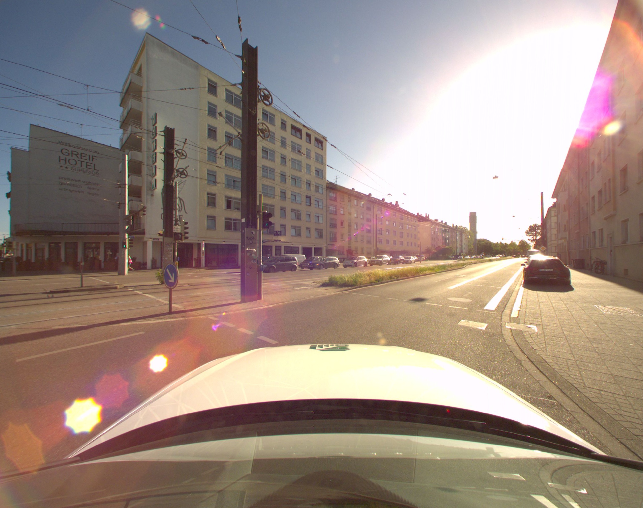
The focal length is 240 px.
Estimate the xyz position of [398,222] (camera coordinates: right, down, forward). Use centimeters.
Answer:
(2187, -885, 7287)

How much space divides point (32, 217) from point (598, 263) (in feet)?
179

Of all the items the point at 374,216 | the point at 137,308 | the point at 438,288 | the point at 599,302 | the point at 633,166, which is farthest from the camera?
the point at 374,216

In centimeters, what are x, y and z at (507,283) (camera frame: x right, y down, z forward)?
(1003, 169, 1331)

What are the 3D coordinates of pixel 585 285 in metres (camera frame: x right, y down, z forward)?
(12.69, 1.58, 11.77)

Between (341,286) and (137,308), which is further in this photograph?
(341,286)

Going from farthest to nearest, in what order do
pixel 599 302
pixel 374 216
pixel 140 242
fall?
pixel 374 216 → pixel 140 242 → pixel 599 302

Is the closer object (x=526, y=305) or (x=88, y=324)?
(x=88, y=324)

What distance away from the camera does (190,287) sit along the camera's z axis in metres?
11.0

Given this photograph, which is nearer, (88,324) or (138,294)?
(88,324)

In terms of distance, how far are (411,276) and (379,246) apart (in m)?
49.2

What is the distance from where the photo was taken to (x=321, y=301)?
7.57 meters

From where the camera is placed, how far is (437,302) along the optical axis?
25.0 ft

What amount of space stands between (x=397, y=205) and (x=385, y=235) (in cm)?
1814

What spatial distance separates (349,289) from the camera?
10.2 m

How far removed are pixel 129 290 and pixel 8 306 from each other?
329 cm

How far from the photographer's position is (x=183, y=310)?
6.14 m

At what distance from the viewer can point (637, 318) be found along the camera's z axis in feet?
18.2

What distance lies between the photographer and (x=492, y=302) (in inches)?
304

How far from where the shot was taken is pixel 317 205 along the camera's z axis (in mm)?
45220

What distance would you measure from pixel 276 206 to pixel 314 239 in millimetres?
9866

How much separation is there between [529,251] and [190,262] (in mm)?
57050

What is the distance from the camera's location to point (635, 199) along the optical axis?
12678 mm
